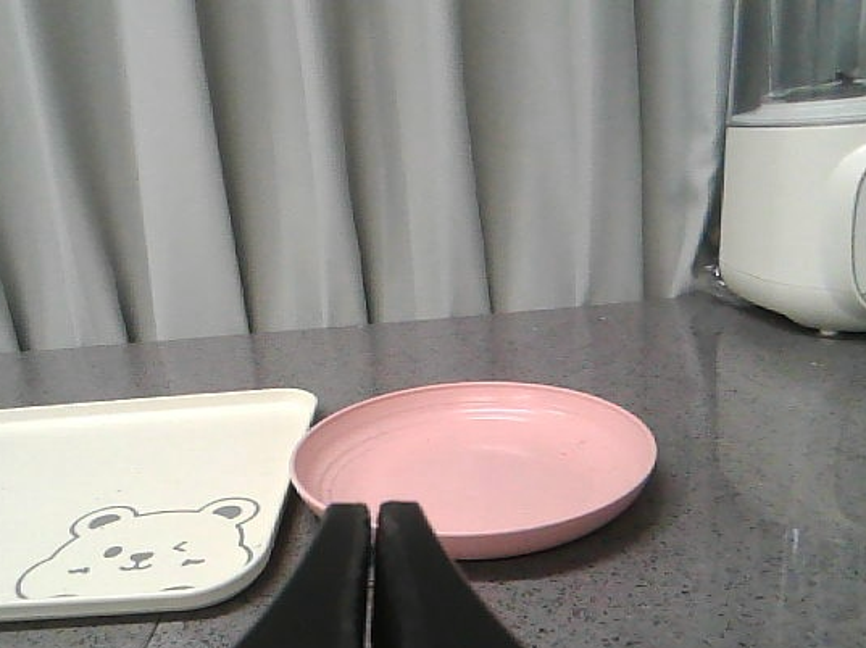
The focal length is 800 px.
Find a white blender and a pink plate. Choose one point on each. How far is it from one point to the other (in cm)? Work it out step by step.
White blender: pixel (807, 165), depth ~ 60.8 cm
Pink plate: pixel (516, 468), depth ~ 45.7 cm
Difference in the image plane ~ 32.3 cm
Depth difference = 60.8 - 45.7 = 15.1 cm
Total distance = sqrt(difference in the image plane**2 + depth difference**2) = sqrt(32.3**2 + 15.1**2) = 35.7 cm
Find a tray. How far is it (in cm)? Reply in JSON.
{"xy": [115, 506], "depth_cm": 46.5}
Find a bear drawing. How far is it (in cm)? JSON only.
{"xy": [120, 552], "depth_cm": 41.5}
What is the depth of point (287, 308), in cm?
85.6
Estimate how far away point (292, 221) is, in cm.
82.8
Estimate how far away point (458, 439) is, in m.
0.499
